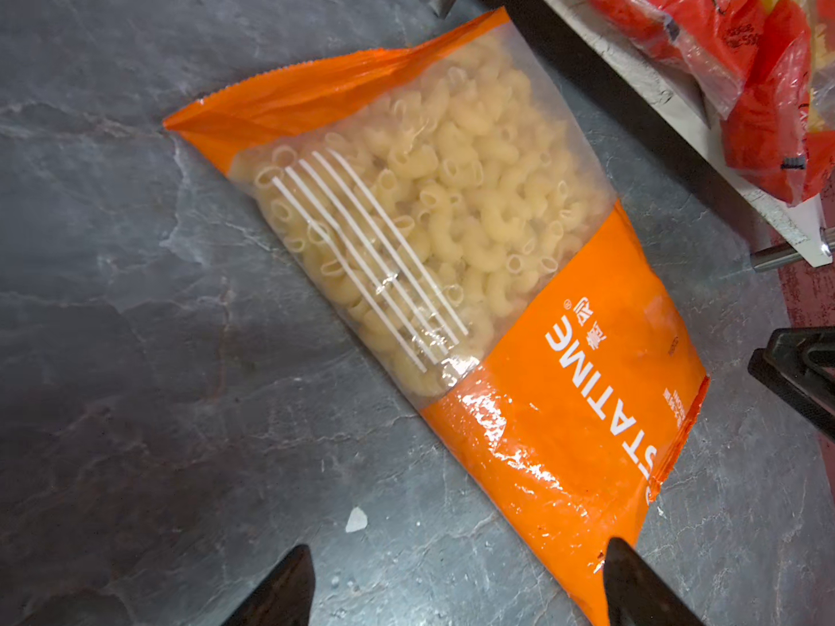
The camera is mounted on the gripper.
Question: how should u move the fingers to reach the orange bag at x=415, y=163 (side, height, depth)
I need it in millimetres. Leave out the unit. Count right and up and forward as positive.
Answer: -16, 78, 111

